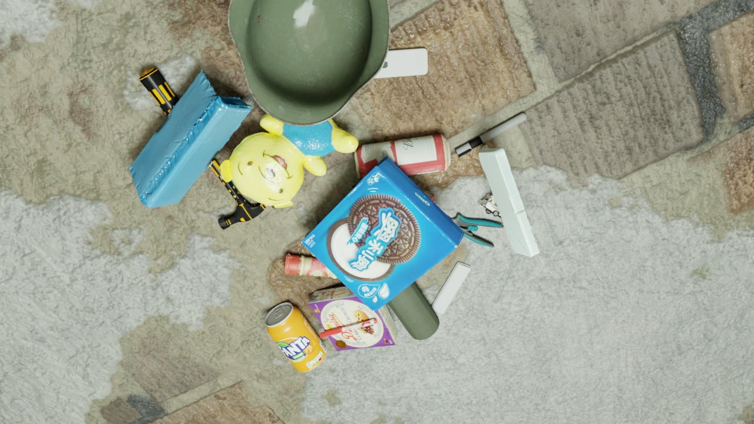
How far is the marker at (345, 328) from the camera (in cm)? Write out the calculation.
Edge pixels: (319, 335), (377, 320)
Actual size across the view ≈ 12.3 cm
Size in pixels = √((377 − 319)² + (335 − 320)²) = 60 px
Focal length ≈ 540 px
Depth = focal length × actual size ÷ size in pixels = 540 × 12.3 ÷ 60 = 110.7 cm
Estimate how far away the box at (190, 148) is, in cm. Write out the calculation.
Edge pixels: (233, 97), (147, 207)
Actual size across the view ≈ 23.6 cm
Size in pixels = √((233 − 147)² + (207 − 97)²) = 140 px
Depth = focal length × actual size ÷ size in pixels = 540 × 23.6 ÷ 140 = 91.0 cm
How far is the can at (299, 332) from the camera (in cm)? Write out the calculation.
Edge pixels: (272, 307), (317, 366)
Actual size across the view ≈ 15.6 cm
Size in pixels = √((317 − 272)² + (366 − 307)²) = 74 px
Depth = focal length × actual size ÷ size in pixels = 540 × 15.6 ÷ 74 = 113.8 cm
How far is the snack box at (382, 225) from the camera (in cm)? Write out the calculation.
Edge pixels: (341, 282), (428, 195)
Actual size across the view ≈ 22.1 cm
Size in pixels = √((428 − 341)² + (282 − 195)²) = 123 px
Depth = focal length × actual size ÷ size in pixels = 540 × 22.1 ÷ 123 = 97.0 cm
